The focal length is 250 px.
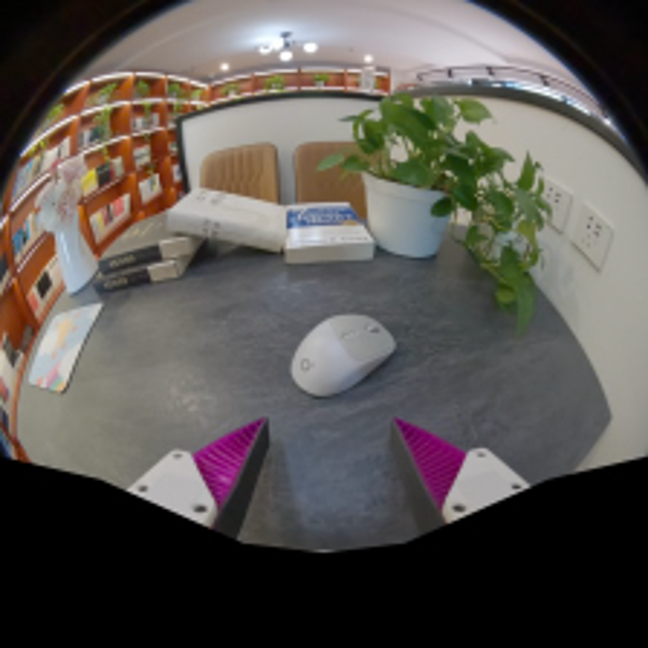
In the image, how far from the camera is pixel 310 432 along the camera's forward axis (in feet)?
0.664

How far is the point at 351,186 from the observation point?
0.925 metres

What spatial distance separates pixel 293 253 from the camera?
1.230 feet

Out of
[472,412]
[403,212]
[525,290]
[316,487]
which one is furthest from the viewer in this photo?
[403,212]

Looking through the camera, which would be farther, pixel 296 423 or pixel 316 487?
pixel 296 423

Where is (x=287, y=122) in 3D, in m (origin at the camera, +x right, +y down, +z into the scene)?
(-0.189, -1.031, 0.984)

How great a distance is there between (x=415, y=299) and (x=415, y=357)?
0.332 ft

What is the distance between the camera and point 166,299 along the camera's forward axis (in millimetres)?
334

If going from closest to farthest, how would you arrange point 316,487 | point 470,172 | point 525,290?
point 316,487, point 470,172, point 525,290

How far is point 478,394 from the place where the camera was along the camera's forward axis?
22.0 centimetres

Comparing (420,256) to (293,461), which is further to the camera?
(420,256)

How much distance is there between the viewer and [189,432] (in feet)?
0.641

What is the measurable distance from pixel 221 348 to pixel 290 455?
0.144 meters

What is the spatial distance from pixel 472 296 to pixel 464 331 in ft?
0.284

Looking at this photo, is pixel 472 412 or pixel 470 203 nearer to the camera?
pixel 472 412

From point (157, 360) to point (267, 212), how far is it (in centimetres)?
32.3

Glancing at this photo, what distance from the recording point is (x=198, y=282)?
0.363 metres

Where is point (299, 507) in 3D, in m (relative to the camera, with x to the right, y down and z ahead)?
(-0.019, 0.141, 0.154)

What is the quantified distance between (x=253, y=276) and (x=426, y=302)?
25.3 cm

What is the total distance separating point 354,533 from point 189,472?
136 millimetres

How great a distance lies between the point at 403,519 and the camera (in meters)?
0.143

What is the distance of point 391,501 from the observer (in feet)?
0.509

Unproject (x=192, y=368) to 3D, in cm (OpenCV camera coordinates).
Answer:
(-14.5, 5.0, 24.7)
